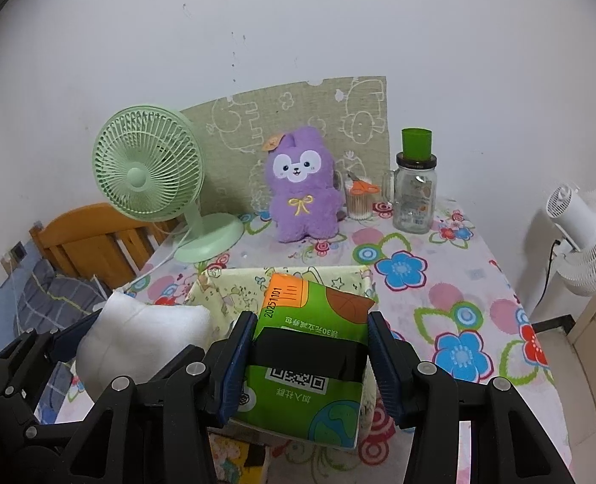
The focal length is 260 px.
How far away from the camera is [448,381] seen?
6.3 centimetres

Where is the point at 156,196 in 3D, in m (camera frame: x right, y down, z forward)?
(-0.234, -0.077, 0.383)

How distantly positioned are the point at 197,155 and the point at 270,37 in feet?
0.951

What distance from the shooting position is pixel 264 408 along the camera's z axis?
0.276 feet

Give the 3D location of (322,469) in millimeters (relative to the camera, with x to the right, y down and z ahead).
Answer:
(20, 215, 177)

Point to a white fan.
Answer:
[590, 233]

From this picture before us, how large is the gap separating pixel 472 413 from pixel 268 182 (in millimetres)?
489

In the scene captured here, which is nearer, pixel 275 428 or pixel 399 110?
pixel 275 428

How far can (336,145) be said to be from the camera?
0.523 m

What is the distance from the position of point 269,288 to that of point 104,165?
1.393ft

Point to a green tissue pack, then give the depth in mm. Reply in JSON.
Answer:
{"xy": [309, 343], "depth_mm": 99}

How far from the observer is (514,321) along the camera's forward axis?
0.831ft

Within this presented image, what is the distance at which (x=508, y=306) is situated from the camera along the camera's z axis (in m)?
0.277

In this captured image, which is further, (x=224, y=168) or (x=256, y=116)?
(x=224, y=168)

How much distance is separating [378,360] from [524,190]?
0.709m

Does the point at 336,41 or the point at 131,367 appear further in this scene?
the point at 336,41

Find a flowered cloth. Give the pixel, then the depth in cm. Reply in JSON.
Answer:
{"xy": [462, 301], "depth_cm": 30.8}

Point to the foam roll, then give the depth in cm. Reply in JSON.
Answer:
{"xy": [143, 335], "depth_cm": 12.2}

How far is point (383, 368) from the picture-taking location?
0.272 ft

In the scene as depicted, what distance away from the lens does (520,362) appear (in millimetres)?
205

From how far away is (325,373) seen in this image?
0.302 ft
